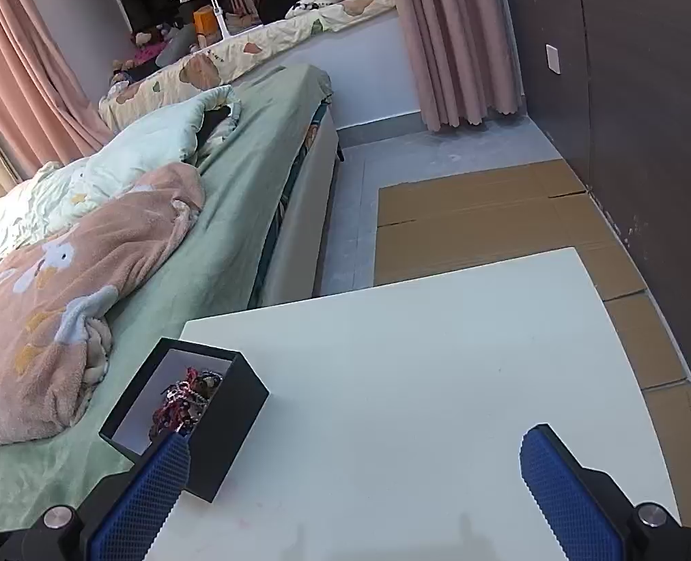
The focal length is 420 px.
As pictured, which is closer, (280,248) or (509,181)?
(280,248)

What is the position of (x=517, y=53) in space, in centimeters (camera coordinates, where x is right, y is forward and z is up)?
(71.3, 148.1, 97.1)

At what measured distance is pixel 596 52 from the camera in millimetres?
802

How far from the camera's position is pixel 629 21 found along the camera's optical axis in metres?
0.592

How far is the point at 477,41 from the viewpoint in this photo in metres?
1.410

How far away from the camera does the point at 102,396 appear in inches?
17.34

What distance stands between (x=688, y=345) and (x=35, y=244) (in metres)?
1.581

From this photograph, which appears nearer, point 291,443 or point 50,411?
point 291,443

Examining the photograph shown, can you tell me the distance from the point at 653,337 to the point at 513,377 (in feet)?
2.215

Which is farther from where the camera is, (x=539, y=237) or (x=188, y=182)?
(x=539, y=237)

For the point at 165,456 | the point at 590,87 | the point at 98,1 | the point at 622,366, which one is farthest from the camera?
the point at 98,1

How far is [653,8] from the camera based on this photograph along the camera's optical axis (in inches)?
19.18

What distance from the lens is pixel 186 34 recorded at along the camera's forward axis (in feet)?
6.685

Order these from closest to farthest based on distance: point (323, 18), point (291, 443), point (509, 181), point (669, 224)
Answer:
point (291, 443) < point (669, 224) < point (509, 181) < point (323, 18)

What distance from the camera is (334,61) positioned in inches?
63.90

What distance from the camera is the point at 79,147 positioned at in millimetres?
1813

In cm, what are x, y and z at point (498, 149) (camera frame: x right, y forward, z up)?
(58.8, 149.7, 51.6)

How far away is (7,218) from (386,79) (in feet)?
5.311

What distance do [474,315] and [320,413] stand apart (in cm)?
16.0

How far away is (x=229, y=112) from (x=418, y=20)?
2.739 feet

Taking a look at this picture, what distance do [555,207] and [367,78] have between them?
3.270ft

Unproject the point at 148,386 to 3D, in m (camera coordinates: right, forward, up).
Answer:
(-0.189, 0.362, -0.099)

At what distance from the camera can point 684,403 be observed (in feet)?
1.929
